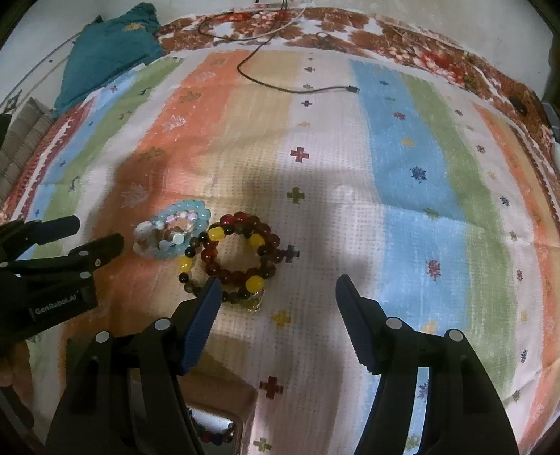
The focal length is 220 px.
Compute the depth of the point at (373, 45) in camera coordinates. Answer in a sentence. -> I'd estimate 407 mm.
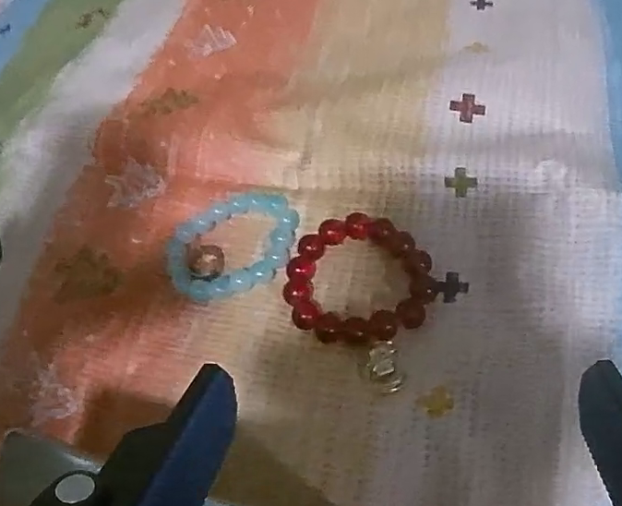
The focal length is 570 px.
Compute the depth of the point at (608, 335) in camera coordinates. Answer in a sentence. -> I'd estimate 220 mm.
